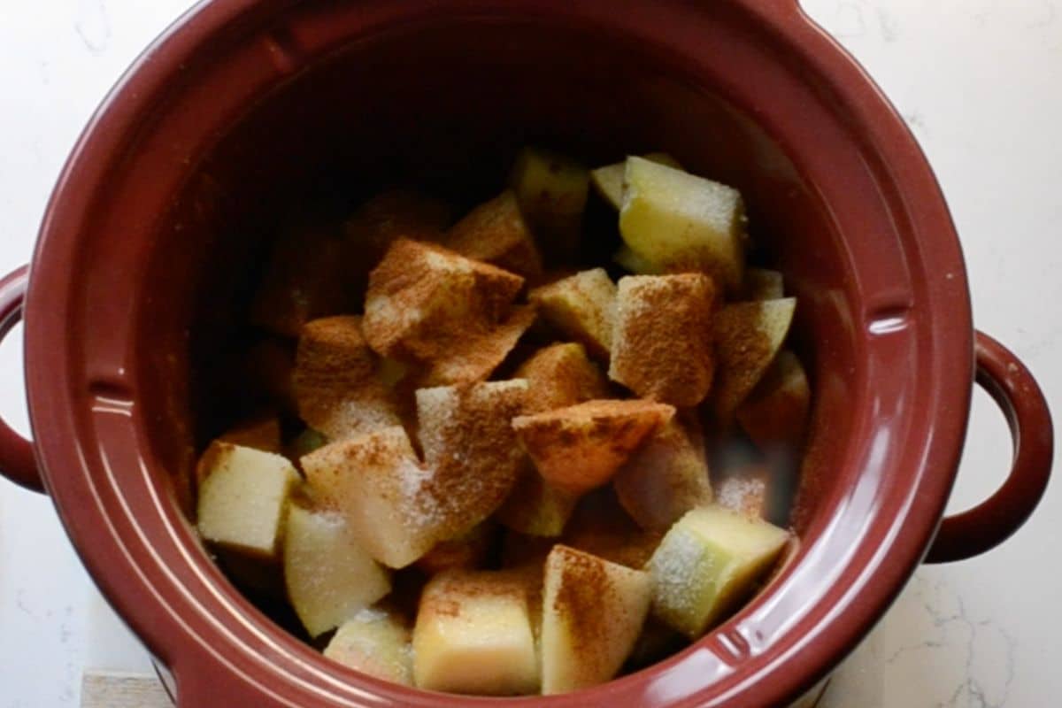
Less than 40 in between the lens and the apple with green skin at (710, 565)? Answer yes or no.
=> Yes
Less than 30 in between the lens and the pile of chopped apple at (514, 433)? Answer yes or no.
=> Yes
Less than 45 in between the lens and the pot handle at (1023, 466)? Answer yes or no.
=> Yes
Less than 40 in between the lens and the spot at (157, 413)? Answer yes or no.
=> Yes
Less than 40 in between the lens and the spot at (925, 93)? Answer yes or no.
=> Yes
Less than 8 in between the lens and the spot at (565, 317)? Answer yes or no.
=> No
